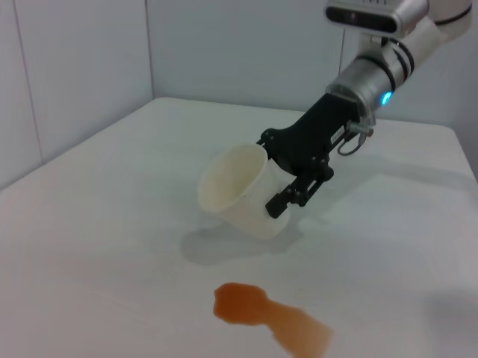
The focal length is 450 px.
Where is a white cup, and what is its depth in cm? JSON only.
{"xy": [236, 188], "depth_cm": 45.8}
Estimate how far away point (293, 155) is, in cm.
43.3
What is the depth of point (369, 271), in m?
0.452
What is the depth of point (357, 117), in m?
0.442
